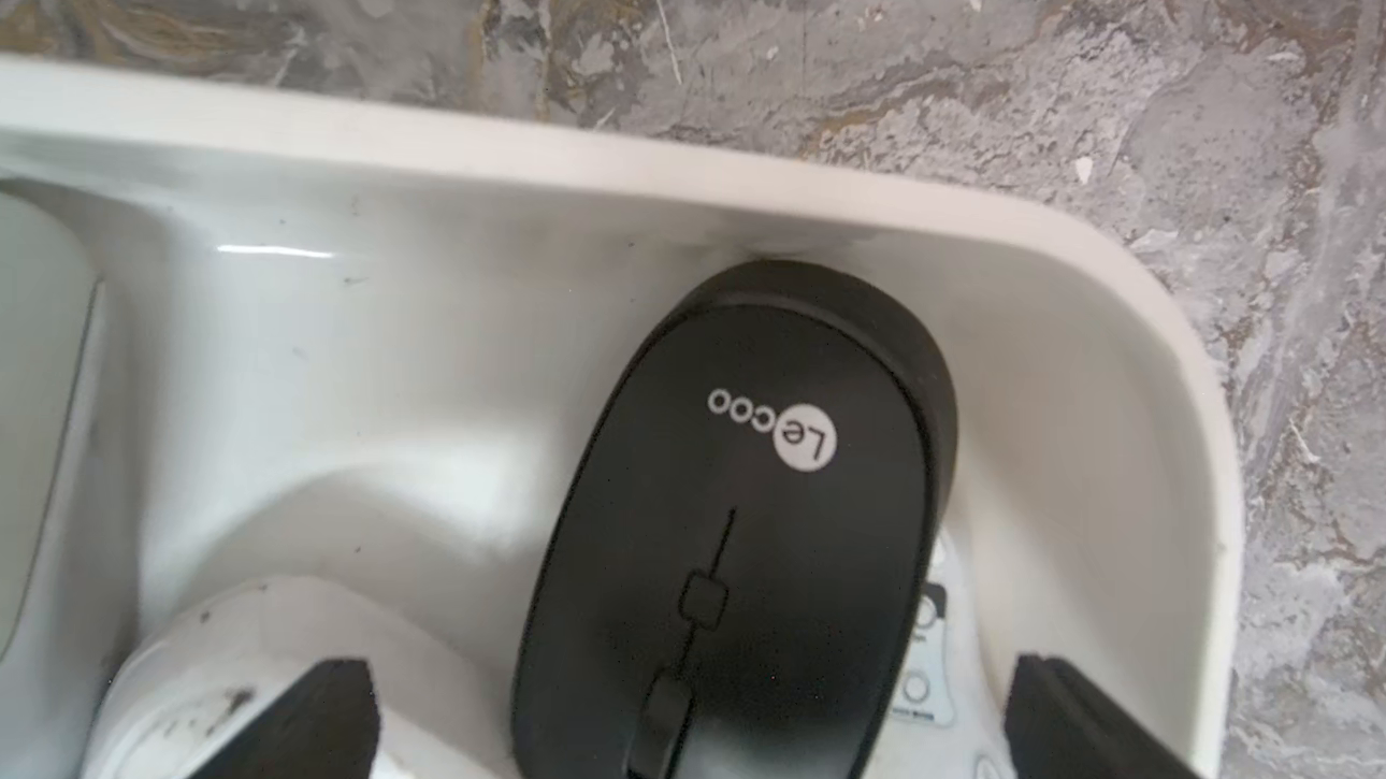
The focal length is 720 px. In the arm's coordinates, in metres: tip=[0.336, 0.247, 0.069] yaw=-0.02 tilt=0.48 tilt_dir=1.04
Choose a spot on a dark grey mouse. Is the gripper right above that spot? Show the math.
Dark grey mouse: pixel (750, 520)
Spot straight below the gripper: (677, 633)
Gap right in the image: about 0.012 m
Gap up in the image: about 0.016 m
Image right, in the arm's axes = (cos(yaw), sin(yaw)) = (cos(-0.02), sin(-0.02)) = (1.000, -0.020)
Image up, in the arm's axes = (-sin(yaw), cos(yaw)) = (0.020, 1.000)
Move = gap right * image right + gap up * image up = 0.012 * (1.000, -0.020) + 0.016 * (0.020, 1.000) = (0.012, 0.016) m
Target = tip + move = (0.336, 0.247) + (0.012, 0.016) = (0.348, 0.263) m
Length of the move = sqrt(0.012^2 + 0.016^2) = 0.02000 m
Lined up (within 0.02 m)? 0.02000 >= 0.02, so no
